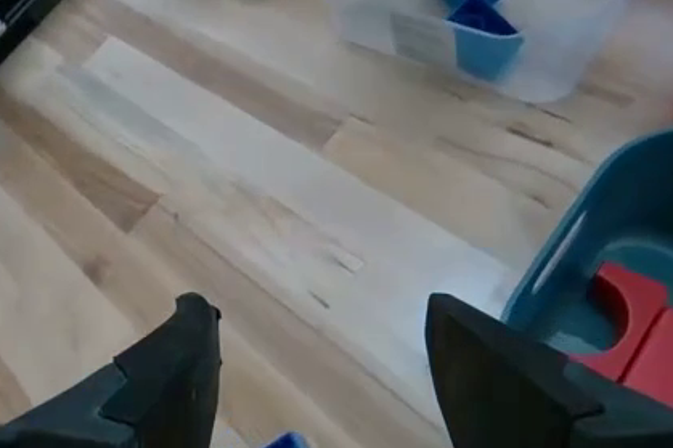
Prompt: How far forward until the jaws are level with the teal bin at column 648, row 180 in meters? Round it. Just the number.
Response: 0.14

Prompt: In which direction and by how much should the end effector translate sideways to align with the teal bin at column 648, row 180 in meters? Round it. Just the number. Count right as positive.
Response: 0.17

